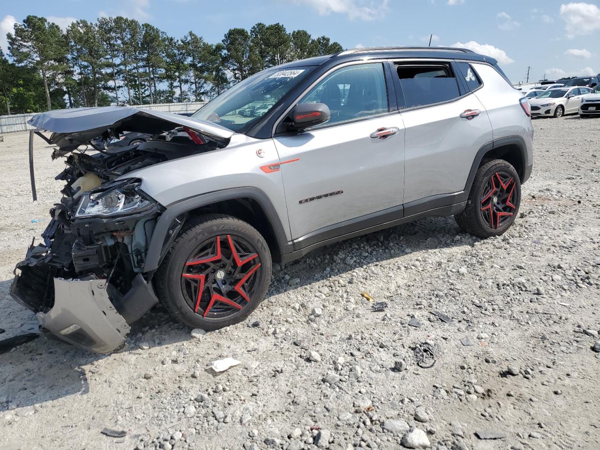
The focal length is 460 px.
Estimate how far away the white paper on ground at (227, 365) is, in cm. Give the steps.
Endpoints: (212, 370), (240, 361)
Actual size: about 19.4 cm
Size in pixels = sqrt((240 - 212)^2 + (370 - 361)^2) = 29 px
Depth = focal length * actual size / size in pixels = 460 * 19.4 / 29 = 307.7 cm
